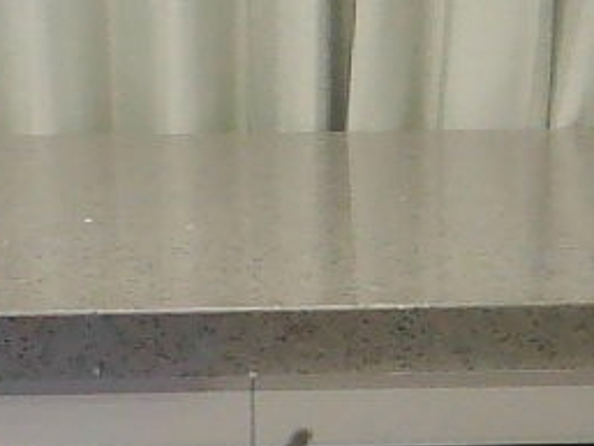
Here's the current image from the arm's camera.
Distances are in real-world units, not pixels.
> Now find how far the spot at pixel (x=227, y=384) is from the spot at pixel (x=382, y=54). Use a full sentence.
The spot at pixel (x=382, y=54) and the spot at pixel (x=227, y=384) are 49.6 cm apart.
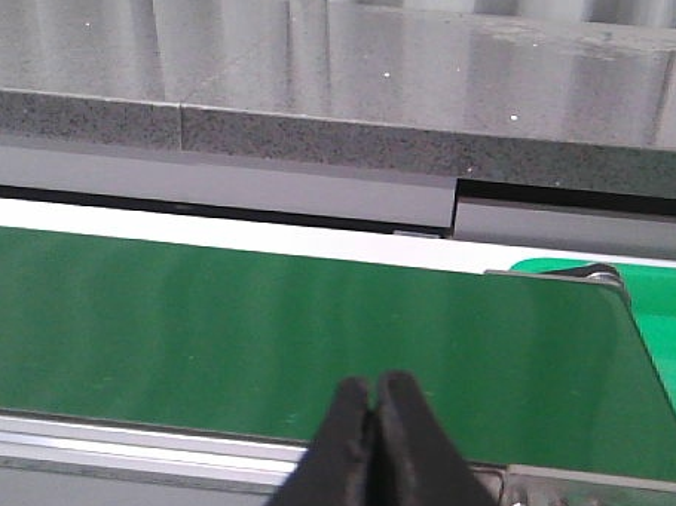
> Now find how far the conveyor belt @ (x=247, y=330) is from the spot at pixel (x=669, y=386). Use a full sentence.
The spot at pixel (x=669, y=386) and the conveyor belt @ (x=247, y=330) are 24.5 cm apart.
